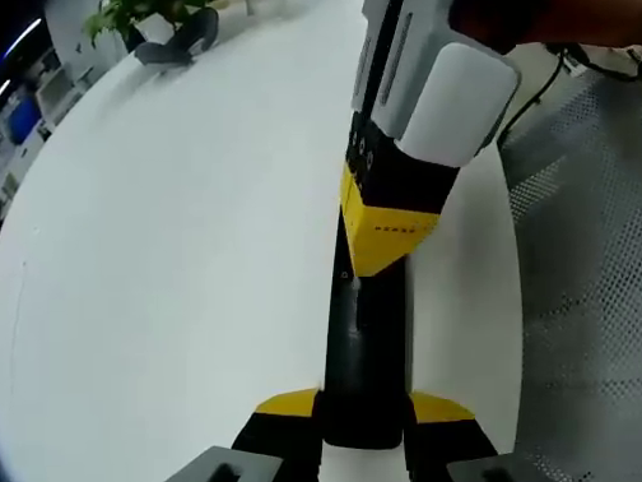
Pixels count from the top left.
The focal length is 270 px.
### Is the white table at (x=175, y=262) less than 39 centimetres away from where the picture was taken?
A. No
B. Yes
B

